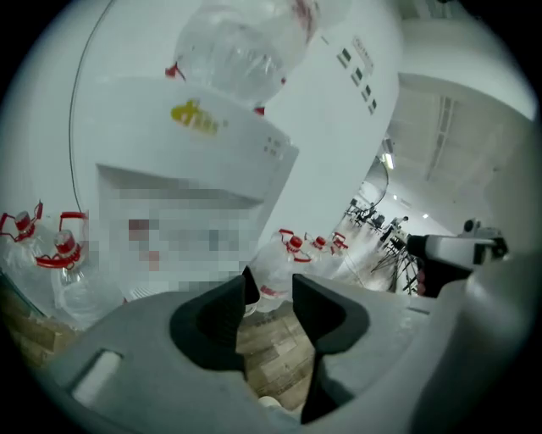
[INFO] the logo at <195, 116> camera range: 103 mm
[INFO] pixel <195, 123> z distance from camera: 107 mm
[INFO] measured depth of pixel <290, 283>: 596 mm
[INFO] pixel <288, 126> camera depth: 433 mm
